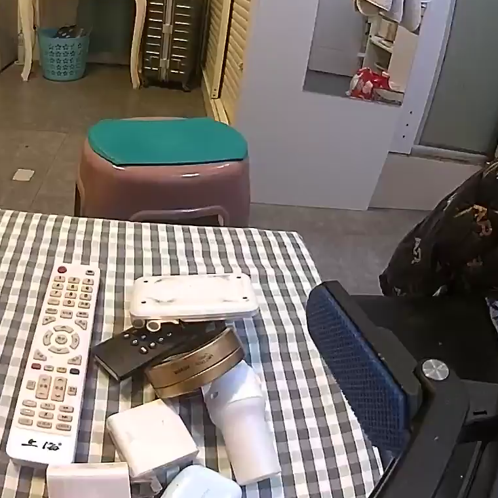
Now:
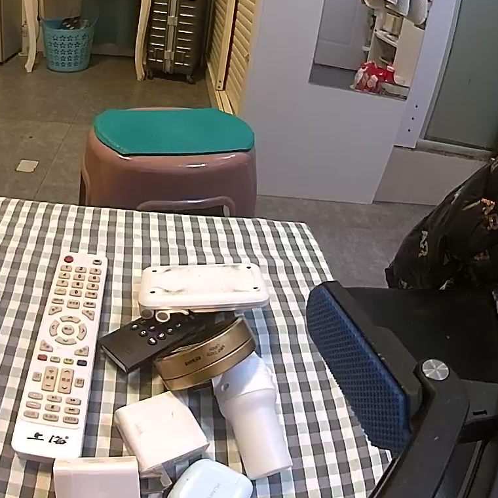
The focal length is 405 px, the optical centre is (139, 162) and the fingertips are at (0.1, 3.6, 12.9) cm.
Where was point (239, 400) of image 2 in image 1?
[229, 408]
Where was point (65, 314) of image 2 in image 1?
[58, 324]
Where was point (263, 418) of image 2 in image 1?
[252, 425]
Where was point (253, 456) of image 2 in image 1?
[242, 462]
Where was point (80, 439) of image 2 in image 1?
[73, 445]
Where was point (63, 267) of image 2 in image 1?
[57, 278]
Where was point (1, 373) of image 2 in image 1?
out of view
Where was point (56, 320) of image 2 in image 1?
[49, 330]
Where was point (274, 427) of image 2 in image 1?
[263, 434]
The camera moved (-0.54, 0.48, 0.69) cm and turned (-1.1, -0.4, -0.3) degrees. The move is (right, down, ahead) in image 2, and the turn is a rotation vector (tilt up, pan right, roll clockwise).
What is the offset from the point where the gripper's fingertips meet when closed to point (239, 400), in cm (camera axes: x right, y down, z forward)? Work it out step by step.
Same point in image 1: (229, 408)
Lens distortion: too large to triangulate
Depth by eye ≈ 24.3 cm
Right of the camera ≈ 7.0 cm
Down from the camera ≈ 16.8 cm
From the fingertips = (right, down, depth) - fingertips = (7.0, 16.8, 24.3) - (0.1, 3.6, 12.9) = (6.9, 13.2, 11.4) cm
Would closing now pinch that exact spot? no
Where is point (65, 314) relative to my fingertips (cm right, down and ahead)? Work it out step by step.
Same point in image 1: (58, 324)
Lens distortion: too large to triangulate
Depth by eye ≈ 32.8 cm
Right of the camera ≈ -6.5 cm
Down from the camera ≈ 13.2 cm
From the fingertips = (right, down, depth) - fingertips = (-6.5, 13.2, 32.8) - (0.1, 3.6, 12.9) = (-6.6, 9.6, 19.9) cm
Would closing now pinch that exact spot? no
